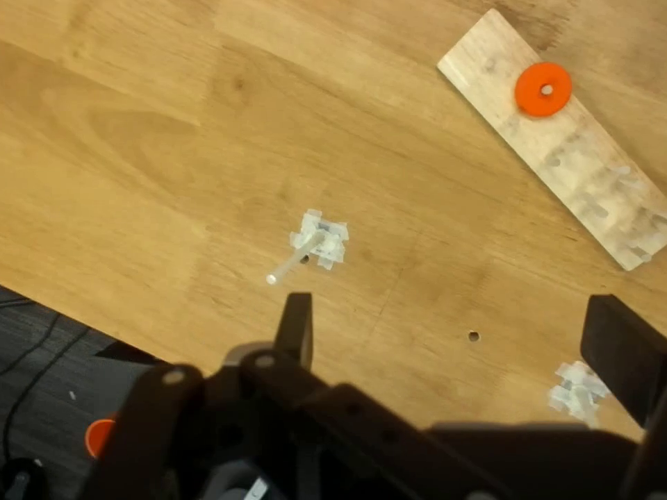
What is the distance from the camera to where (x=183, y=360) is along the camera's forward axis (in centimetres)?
48.5

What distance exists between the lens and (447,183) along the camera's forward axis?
401 millimetres

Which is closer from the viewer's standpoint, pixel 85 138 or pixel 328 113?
pixel 328 113

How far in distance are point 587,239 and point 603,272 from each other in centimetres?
3.0

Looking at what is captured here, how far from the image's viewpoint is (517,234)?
1.314 ft

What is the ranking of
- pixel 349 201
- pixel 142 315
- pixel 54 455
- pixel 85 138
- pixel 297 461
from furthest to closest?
pixel 54 455
pixel 142 315
pixel 85 138
pixel 349 201
pixel 297 461

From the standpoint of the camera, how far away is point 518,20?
0.364 metres

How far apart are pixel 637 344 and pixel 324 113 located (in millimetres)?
319

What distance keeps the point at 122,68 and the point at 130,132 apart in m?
0.052

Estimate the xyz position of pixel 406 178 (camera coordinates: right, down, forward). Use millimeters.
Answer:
(59, -57, 405)

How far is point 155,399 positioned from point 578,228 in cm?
37.0

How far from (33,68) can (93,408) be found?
1198 millimetres

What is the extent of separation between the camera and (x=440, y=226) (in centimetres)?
41.0

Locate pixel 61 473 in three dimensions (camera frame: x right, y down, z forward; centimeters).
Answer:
(-77.4, 64.0, 148.0)

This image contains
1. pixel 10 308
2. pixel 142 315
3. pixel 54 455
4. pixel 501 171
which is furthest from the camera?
pixel 54 455

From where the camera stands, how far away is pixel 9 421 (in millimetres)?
1464

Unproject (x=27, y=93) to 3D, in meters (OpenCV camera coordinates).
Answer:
(-0.262, -0.134, 0.448)

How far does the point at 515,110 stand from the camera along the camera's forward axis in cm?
36.8

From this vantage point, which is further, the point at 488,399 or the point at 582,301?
the point at 488,399

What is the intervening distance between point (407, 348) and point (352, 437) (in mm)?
367

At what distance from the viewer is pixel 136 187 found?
45.0cm

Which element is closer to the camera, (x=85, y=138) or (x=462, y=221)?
(x=462, y=221)

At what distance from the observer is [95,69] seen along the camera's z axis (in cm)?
43.2
